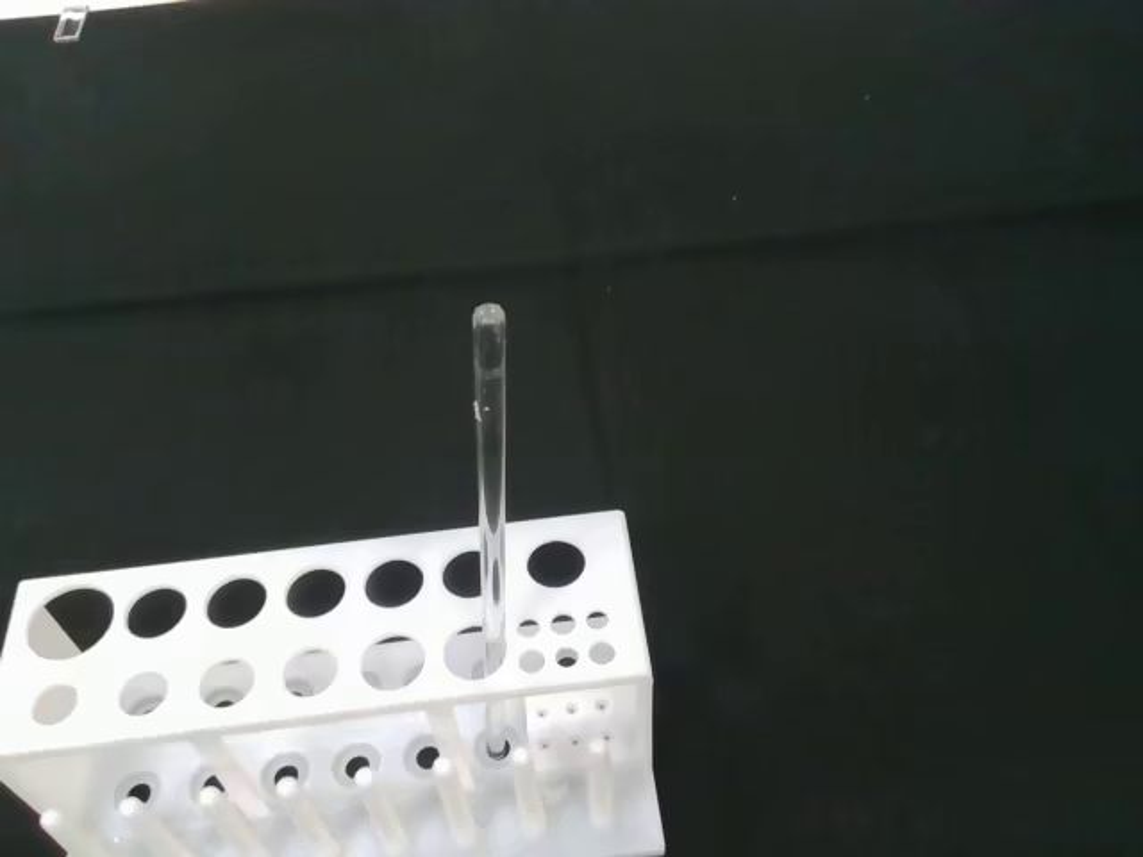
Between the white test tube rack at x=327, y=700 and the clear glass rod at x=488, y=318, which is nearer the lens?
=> The clear glass rod
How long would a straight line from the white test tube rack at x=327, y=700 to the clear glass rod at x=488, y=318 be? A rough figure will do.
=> 17 cm
